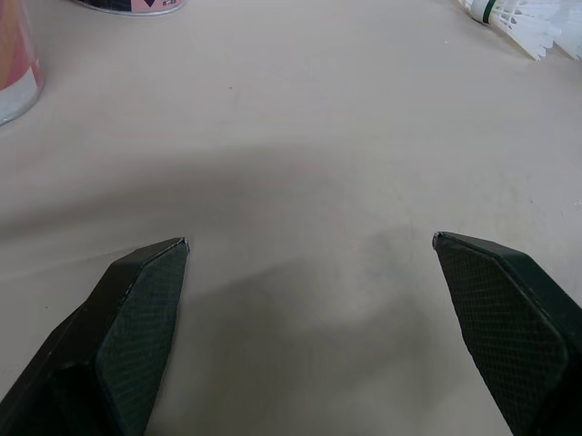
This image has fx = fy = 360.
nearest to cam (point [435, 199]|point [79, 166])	Point [79, 166]
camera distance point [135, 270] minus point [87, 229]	-0.032 m
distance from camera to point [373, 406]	0.095 m
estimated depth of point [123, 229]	0.105 m
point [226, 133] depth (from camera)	0.139 m
